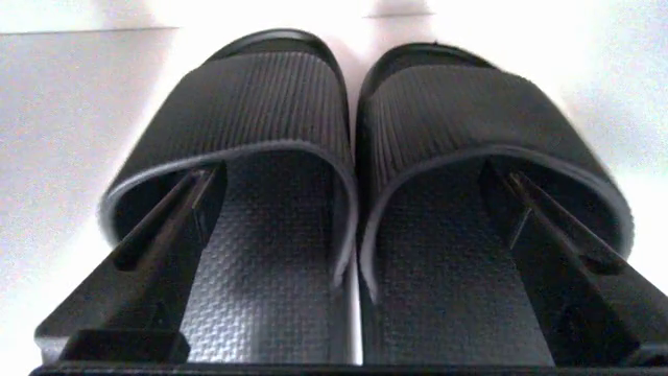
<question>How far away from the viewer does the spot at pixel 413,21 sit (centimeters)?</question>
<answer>25.1 cm or so.</answer>
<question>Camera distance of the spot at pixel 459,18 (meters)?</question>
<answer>The depth is 0.251 m.</answer>
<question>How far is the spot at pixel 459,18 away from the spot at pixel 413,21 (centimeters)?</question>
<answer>That's roughly 3.4 cm.</answer>
